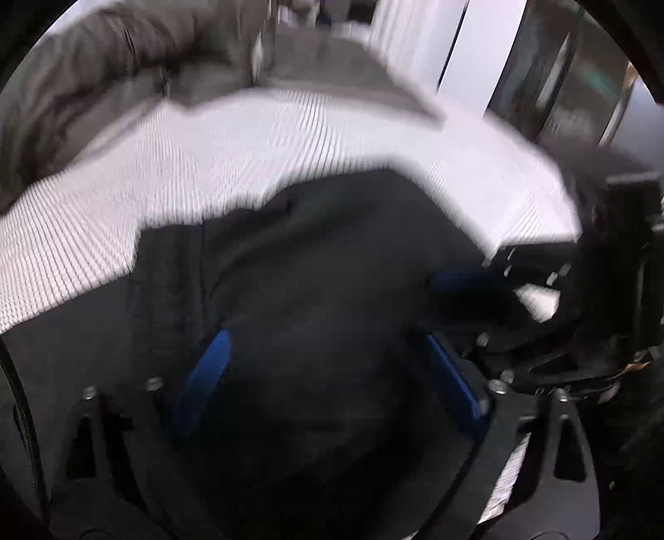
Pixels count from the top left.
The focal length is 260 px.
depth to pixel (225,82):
0.424 meters
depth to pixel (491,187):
0.407 meters
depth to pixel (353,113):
0.470 meters
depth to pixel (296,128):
0.378 meters
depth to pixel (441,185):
0.354 meters
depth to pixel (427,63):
1.303 meters
